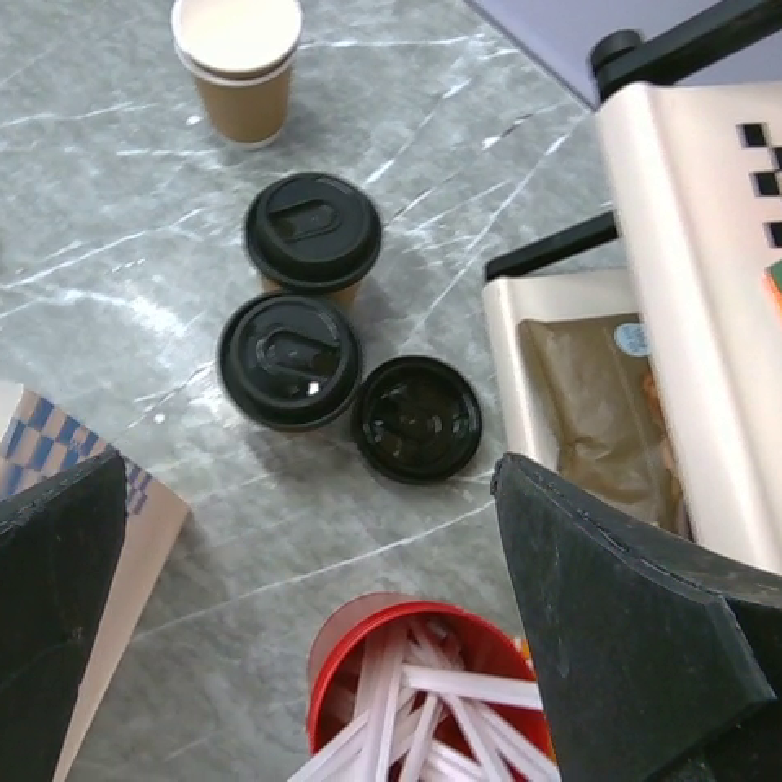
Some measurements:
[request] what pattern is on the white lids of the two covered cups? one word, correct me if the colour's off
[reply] black
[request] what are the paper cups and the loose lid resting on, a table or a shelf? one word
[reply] table
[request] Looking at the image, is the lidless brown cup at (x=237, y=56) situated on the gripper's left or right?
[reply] Left
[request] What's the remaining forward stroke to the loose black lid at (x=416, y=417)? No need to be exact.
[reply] 19 cm
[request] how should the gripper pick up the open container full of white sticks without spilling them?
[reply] grip the sides, keep upright
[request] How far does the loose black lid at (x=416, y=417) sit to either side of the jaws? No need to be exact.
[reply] 6 cm to the right
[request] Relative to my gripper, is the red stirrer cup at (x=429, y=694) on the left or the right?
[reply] Right
